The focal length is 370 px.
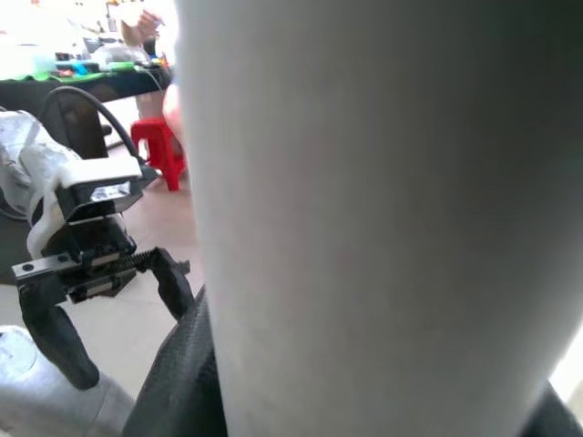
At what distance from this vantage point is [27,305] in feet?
0.716

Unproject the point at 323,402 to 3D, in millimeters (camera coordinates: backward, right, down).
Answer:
(-64, 6, 33)

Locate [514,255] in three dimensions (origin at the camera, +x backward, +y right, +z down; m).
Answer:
(-0.050, 0.031, 0.006)

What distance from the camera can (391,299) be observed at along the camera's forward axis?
0.054m

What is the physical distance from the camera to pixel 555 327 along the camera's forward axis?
57 millimetres

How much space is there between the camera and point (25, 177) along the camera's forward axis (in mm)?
277

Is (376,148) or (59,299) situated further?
(59,299)

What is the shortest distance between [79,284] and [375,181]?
25.7 centimetres

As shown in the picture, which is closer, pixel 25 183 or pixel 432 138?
pixel 432 138

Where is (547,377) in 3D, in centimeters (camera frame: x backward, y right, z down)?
(-6.3, 4.4, 2.8)

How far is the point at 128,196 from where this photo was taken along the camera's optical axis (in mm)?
227

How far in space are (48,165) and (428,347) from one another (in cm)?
30.1

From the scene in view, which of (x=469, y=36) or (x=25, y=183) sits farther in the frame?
(x=25, y=183)

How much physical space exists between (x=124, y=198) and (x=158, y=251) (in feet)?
0.190

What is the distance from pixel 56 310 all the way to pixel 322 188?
9.29 inches

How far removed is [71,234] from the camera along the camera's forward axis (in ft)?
0.772

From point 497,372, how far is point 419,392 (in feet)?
0.042

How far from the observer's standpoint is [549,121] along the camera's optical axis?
0.047m

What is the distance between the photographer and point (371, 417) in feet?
0.209

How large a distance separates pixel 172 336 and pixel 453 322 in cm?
5.1

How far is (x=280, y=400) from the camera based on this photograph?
65 mm
